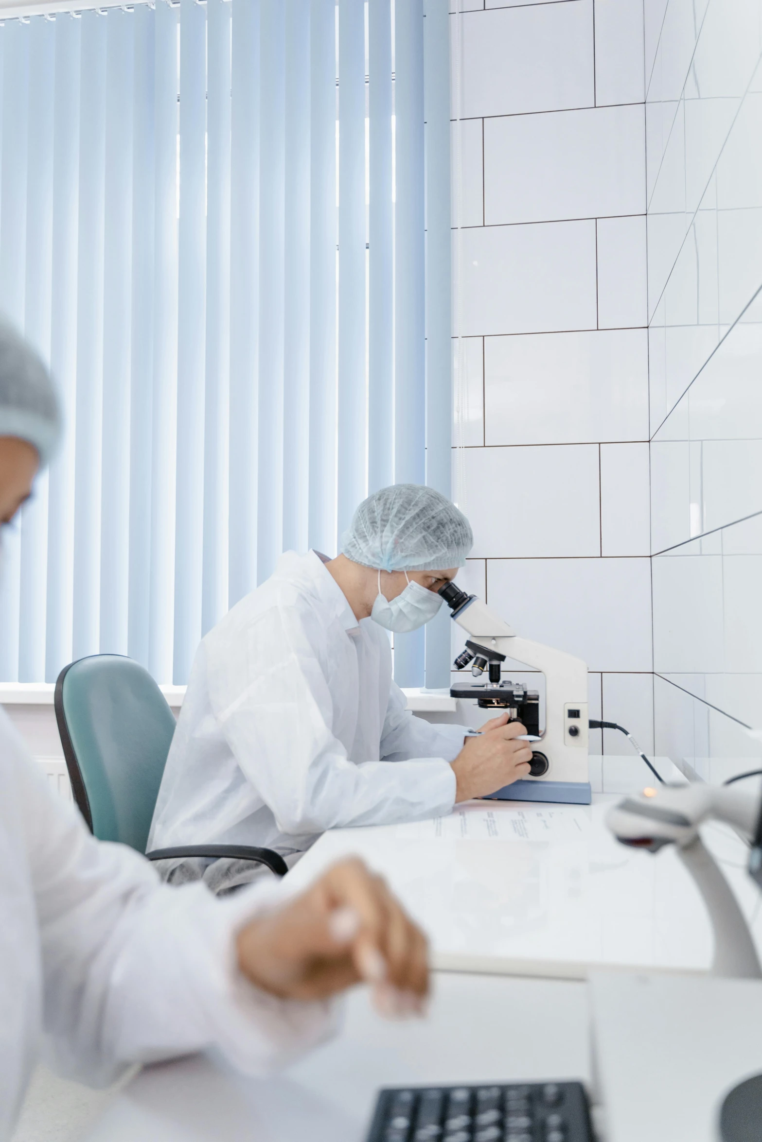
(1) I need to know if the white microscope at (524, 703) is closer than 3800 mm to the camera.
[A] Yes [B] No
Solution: [A]
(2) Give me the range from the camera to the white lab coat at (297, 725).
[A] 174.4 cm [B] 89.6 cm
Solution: [A]
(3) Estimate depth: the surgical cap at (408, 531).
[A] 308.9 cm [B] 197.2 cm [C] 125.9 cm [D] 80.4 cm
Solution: [B]
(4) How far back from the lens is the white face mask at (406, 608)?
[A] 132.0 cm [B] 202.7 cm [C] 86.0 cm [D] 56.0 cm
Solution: [B]
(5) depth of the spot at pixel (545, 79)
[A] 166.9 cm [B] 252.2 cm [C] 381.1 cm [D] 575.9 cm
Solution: [B]
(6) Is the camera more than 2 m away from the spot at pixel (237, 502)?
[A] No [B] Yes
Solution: [B]
